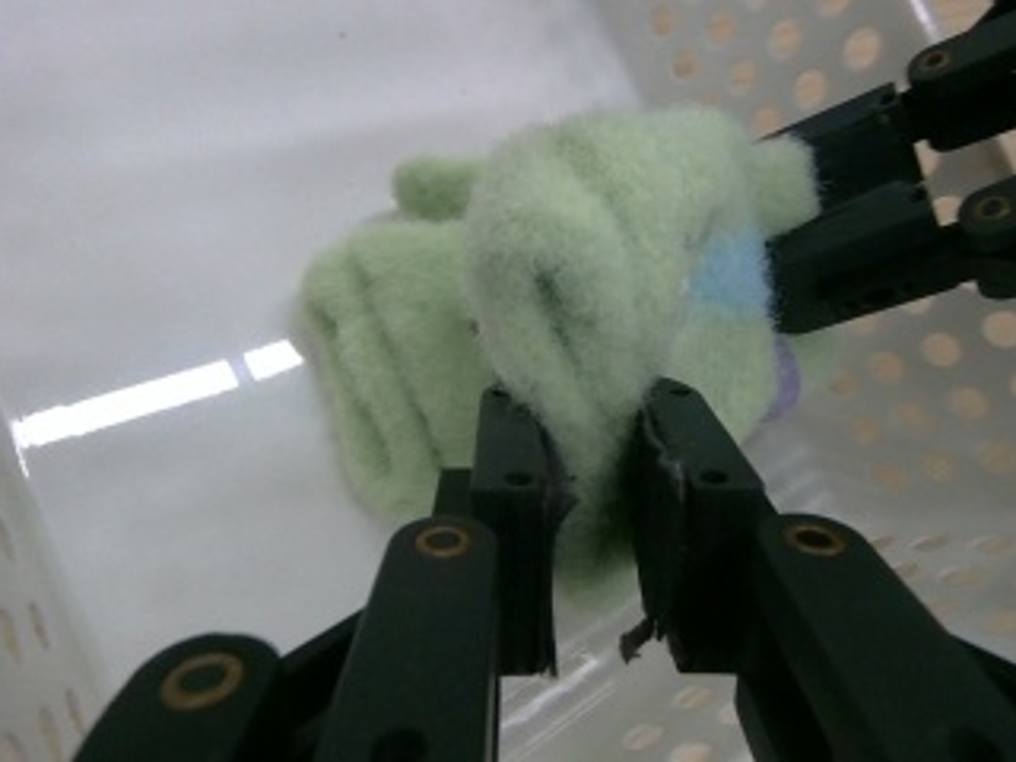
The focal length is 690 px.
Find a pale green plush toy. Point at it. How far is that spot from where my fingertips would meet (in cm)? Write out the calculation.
Where the fingertips would meet: at (592, 420), depth ≈ 11.2 cm
Pale green plush toy: at (557, 277), depth ≈ 8.6 cm
Ahead = object depth - fingertip depth = 8.6 - 11.2 = -2.6 cm
Right of the fingertips ≈ -0.7 cm
Down from the fingertips ≈ -1.9 cm
Total distance = √(ahead² + right² + down²) = √((-2.6)² + (-0.7)² + (-1.9)²) = 3.3 cm
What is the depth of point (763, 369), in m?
0.13
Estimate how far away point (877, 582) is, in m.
0.06
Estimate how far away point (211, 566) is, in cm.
13.9
